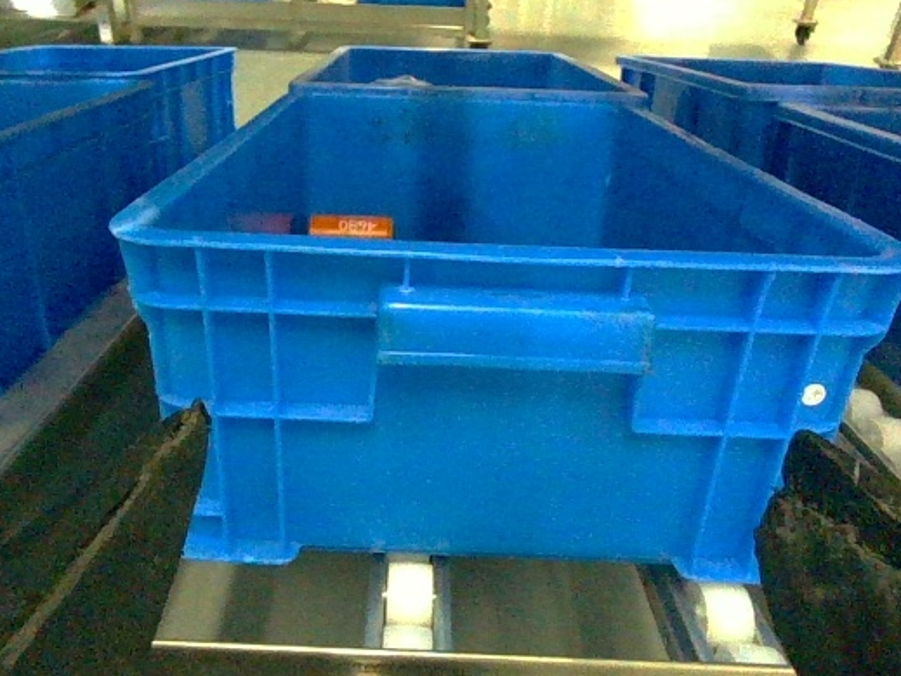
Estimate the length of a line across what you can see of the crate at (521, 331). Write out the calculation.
True span ≈ 29.0 cm
Edge pixels: (144, 318), (873, 345)
Apparent span = √((873 − 144)² + (345 − 318)²) = 729 px
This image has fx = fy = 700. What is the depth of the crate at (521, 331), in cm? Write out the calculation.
Distance from the camera = focal length × true span ÷ apparent span = 700 × 29.0 ÷ 729 = 27.8 cm
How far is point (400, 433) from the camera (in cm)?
29.3
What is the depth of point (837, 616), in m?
0.081
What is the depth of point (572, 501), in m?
0.307
